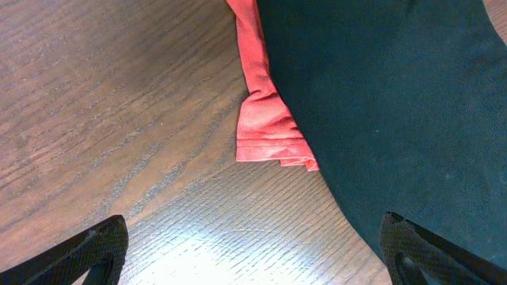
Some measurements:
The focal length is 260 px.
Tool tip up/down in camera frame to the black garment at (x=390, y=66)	Up
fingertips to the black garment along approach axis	17.7 centimeters
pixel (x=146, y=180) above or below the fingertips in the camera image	Above
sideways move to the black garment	Right: 12.9 centimeters
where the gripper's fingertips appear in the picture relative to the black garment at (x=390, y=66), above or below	Below
